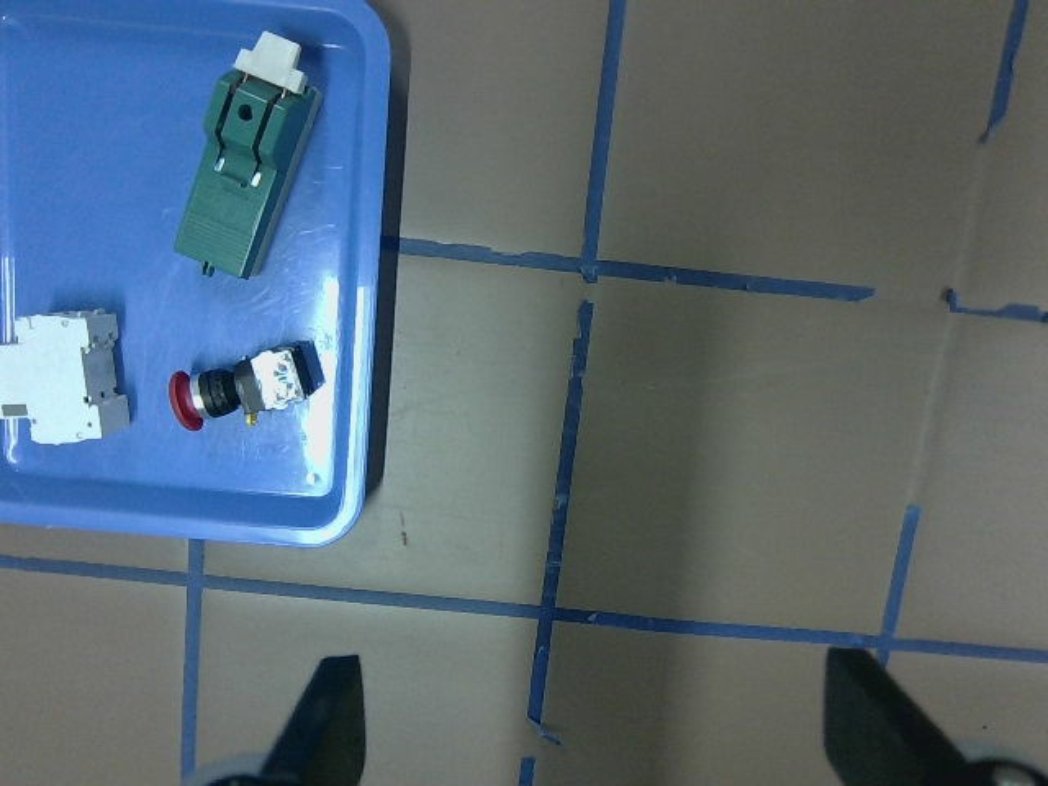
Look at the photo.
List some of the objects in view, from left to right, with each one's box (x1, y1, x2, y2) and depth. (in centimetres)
1. blue plastic tray: [0, 0, 390, 545], 45.5 cm
2. white circuit breaker: [0, 309, 129, 444], 45.1 cm
3. green electrical module: [175, 31, 323, 278], 41.5 cm

